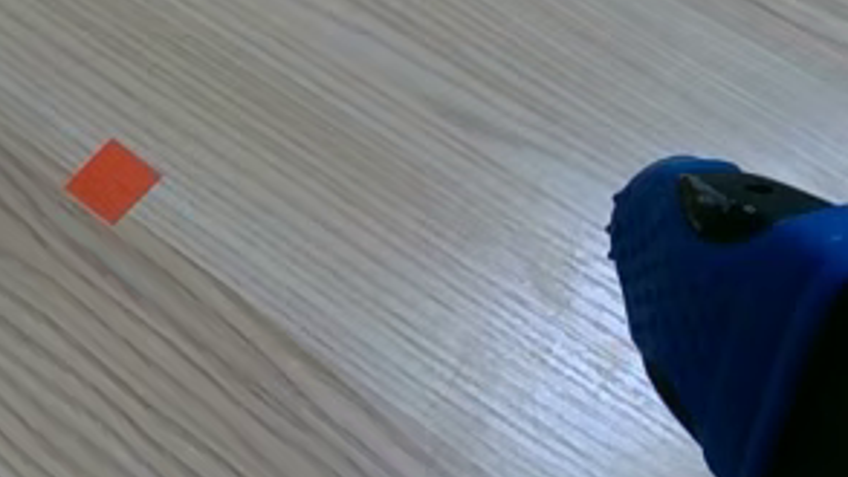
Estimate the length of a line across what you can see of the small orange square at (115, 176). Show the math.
Real size ~ 2.1 cm
Edges: (88, 209), (135, 155)
Apparent size = sqrt((135 - 88)**2 + (209 - 155)**2) = 72 px
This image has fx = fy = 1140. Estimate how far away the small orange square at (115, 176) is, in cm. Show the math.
Depth = focal length * real size / apparent size = 1140 * 2.1 / 72 = 33.2 cm
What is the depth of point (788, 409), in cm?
9.0
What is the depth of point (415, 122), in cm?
33.6
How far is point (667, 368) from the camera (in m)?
0.104
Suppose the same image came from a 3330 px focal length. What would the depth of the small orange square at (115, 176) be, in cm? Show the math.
Depth = focal length * real size / apparent size = 3330 * 2.1 / 72 = 97.1 cm
